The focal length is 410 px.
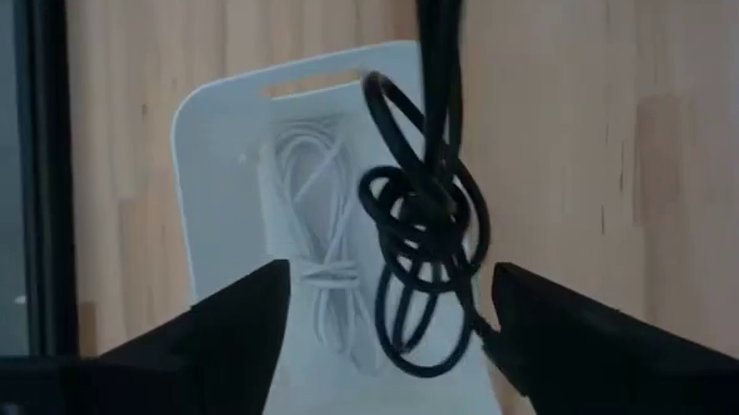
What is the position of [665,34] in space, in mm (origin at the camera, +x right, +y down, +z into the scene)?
(166, -97, 230)

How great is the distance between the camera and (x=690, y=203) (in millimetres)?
226

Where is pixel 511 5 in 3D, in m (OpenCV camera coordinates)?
(0.085, -0.121, 0.245)

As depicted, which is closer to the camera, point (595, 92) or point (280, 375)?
point (595, 92)

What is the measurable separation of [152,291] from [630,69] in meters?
0.34

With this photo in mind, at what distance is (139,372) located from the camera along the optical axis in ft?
0.15

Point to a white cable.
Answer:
(323, 266)

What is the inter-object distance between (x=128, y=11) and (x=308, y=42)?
0.14 m

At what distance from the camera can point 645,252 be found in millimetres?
229

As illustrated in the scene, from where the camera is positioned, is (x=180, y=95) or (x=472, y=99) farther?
(x=180, y=95)

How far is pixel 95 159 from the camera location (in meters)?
0.30

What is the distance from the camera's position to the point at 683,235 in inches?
8.92

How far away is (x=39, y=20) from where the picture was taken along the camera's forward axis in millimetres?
292

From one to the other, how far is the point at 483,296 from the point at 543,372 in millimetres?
164

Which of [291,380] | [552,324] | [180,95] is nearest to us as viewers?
[552,324]

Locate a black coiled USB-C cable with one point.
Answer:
(422, 240)

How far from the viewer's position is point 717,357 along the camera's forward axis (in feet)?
0.20

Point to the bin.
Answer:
(216,198)

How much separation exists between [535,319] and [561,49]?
0.679 feet

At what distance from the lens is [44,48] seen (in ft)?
0.96
